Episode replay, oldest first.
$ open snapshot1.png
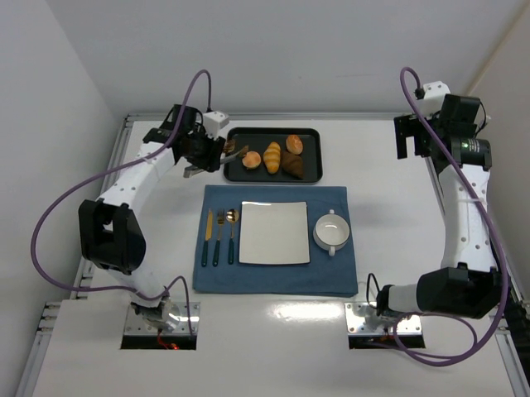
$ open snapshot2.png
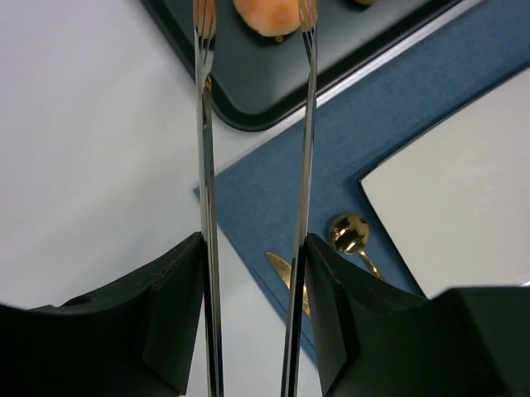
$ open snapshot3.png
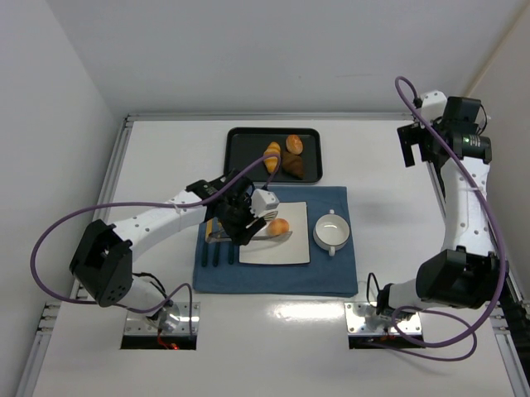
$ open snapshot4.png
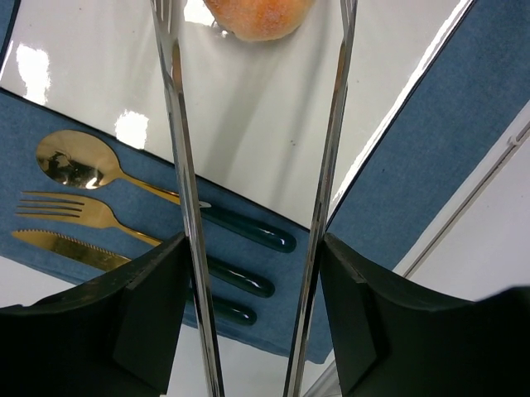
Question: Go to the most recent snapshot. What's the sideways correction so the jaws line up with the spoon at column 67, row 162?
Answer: With respect to the gripper tips, the lateral displacement of the spoon at column 67, row 162 is 12.3 centimetres to the left.

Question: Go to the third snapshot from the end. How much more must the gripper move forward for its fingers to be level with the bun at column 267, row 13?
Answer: For the fingertips to be even with the bun at column 267, row 13, the arm must advance 19.1 centimetres.

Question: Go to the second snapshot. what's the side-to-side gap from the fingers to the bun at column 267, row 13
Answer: Seen from the wrist camera, the bun at column 267, row 13 is offset from the fingertips by 0.7 centimetres to the right.

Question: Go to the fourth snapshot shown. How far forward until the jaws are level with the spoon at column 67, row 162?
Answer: Along where the gripper points, the separation between its tips and the spoon at column 67, row 162 is 7.3 centimetres.

